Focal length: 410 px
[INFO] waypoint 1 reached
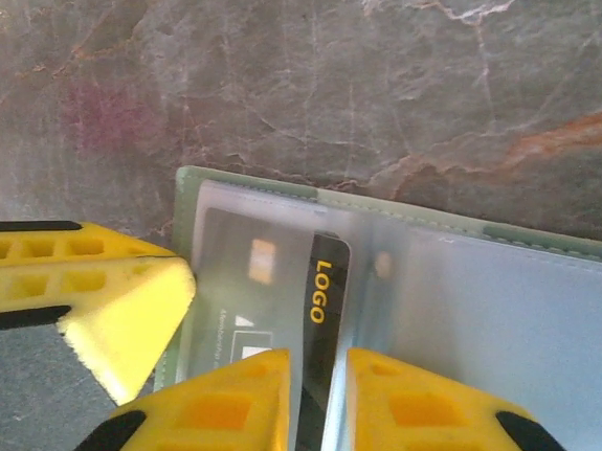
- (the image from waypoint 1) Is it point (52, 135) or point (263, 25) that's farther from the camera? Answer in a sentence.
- Comparing how far point (52, 135) and point (263, 25) are from the camera, the farther is point (52, 135).
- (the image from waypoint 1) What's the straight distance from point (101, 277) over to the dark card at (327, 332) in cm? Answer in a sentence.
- As the crow flies, point (101, 277) to the dark card at (327, 332) is 6.4 centimeters.
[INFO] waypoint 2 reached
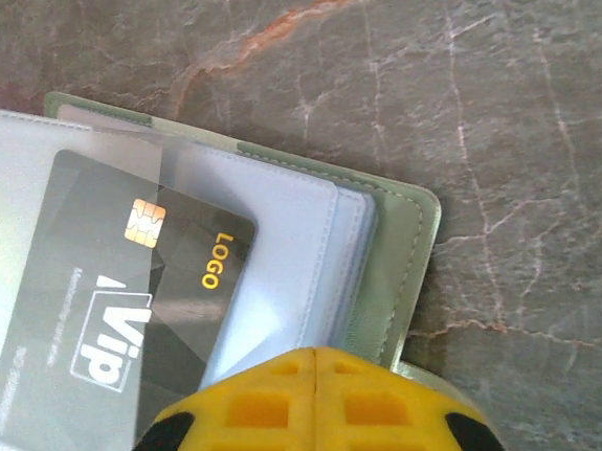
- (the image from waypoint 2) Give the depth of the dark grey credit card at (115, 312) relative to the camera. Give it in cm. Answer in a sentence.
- The distance between the camera and the dark grey credit card at (115, 312) comes out to 11.0 centimeters.
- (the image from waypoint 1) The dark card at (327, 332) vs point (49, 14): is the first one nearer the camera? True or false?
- true
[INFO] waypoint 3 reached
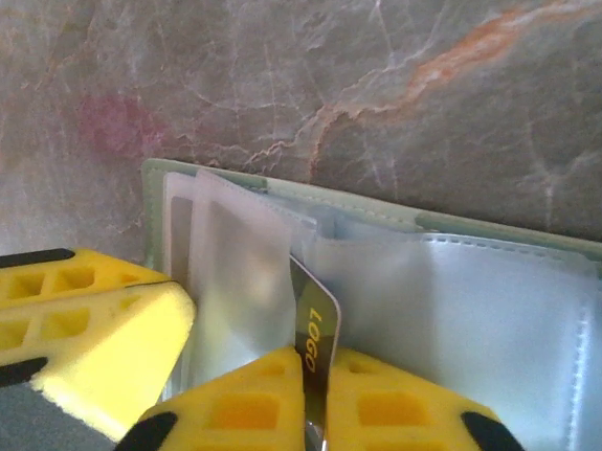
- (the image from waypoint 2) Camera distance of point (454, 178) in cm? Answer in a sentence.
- The camera is separated from point (454, 178) by 8.9 centimeters.
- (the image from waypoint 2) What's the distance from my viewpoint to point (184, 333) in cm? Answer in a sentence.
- The camera is separated from point (184, 333) by 10.9 centimeters.
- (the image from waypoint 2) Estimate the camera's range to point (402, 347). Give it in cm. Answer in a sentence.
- From the look of it, point (402, 347) is 9.7 centimeters from the camera.
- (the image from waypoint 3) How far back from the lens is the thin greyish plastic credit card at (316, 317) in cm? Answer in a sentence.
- The thin greyish plastic credit card at (316, 317) is at a depth of 8.6 centimeters.
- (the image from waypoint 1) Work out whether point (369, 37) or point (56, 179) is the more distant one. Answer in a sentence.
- Looking at point (369, 37) and point (56, 179), the one further back is point (56, 179).
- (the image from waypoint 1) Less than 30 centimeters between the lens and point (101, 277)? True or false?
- true
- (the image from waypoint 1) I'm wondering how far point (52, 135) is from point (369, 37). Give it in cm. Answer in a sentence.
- The distance separating point (369, 37) and point (52, 135) is roughly 18.1 centimeters.
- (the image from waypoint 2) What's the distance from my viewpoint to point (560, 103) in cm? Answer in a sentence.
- The z-distance from the camera to point (560, 103) is 7.7 centimeters.
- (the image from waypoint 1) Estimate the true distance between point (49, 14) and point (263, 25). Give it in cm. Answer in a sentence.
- The distance from point (49, 14) to point (263, 25) is 14.7 centimeters.
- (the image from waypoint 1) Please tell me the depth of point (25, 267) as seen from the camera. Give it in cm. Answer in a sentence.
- The distance from the camera to point (25, 267) is 11.0 centimeters.
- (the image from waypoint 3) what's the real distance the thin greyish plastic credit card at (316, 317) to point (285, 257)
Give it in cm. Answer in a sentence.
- Going straight from the thin greyish plastic credit card at (316, 317) to point (285, 257) covers 1.8 centimeters.
